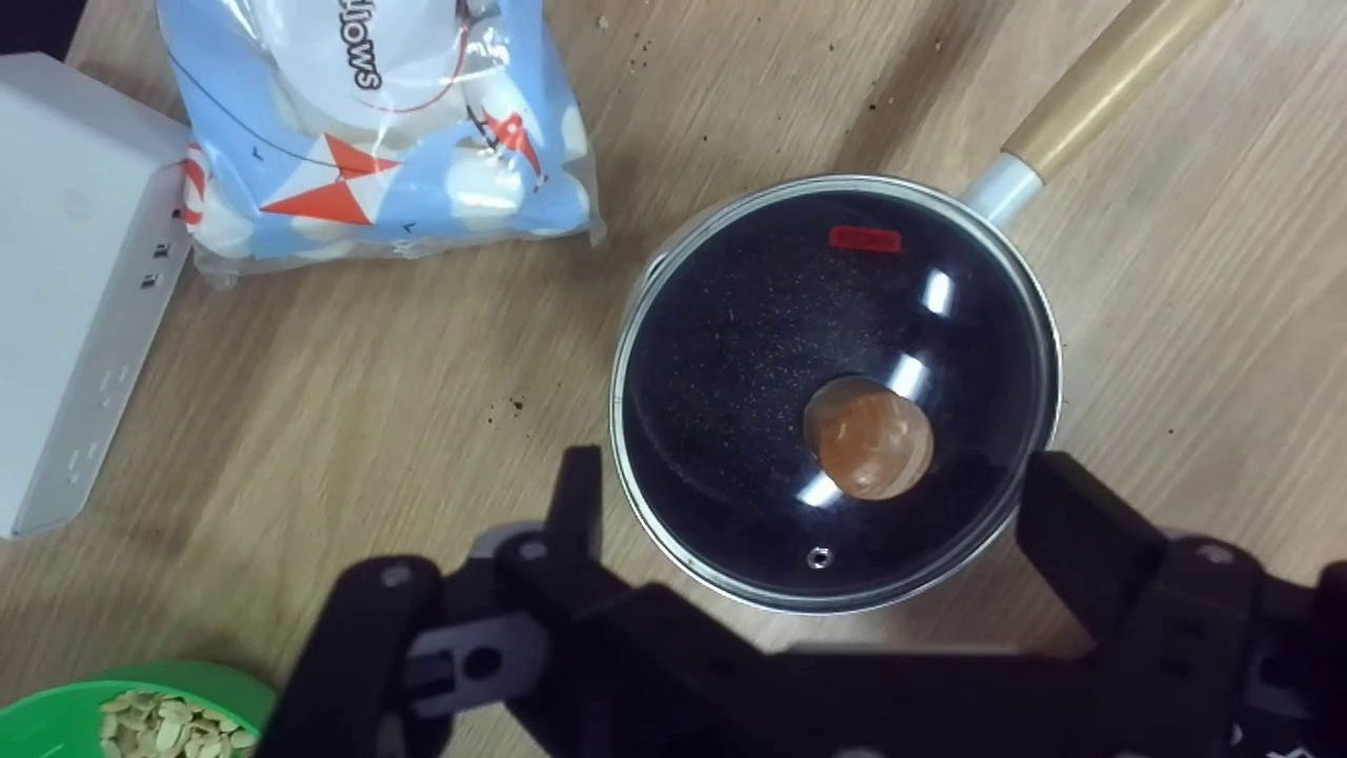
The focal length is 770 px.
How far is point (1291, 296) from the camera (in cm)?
38.3
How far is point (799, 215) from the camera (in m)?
0.26
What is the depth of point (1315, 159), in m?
0.37
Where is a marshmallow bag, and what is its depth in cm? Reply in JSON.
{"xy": [385, 114], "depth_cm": 26.4}
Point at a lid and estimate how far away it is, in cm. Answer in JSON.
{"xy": [844, 277], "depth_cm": 26.6}
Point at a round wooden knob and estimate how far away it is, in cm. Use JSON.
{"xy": [867, 427], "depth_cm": 23.3}
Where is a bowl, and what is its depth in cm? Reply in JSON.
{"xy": [48, 722], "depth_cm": 35.2}
